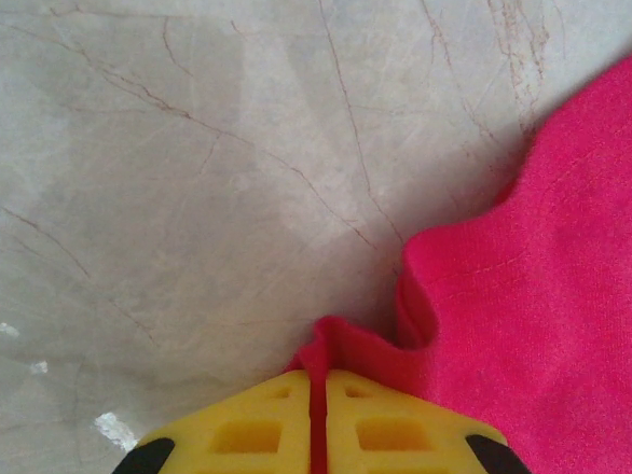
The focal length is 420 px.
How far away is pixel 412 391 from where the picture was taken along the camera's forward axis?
7.9 cm

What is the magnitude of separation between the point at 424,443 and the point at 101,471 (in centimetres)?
6.5

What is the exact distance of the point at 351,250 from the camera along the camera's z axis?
0.09 m

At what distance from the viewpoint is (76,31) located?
62mm

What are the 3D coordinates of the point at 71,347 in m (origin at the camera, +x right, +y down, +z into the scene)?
(-0.044, 0.020, 0.075)

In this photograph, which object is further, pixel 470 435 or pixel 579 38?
pixel 579 38

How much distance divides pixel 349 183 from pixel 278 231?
0.02m

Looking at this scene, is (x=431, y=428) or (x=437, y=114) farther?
(x=437, y=114)

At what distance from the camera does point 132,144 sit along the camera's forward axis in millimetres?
69

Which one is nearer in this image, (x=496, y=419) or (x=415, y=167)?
(x=415, y=167)

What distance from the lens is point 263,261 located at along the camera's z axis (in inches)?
3.26

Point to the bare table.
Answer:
[191, 135]

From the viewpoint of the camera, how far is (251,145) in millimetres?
75

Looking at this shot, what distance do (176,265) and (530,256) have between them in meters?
0.08

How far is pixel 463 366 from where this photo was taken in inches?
4.07

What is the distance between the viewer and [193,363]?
84 millimetres

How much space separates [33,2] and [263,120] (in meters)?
0.04

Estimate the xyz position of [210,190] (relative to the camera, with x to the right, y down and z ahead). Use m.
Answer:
(-0.019, -0.008, 0.075)
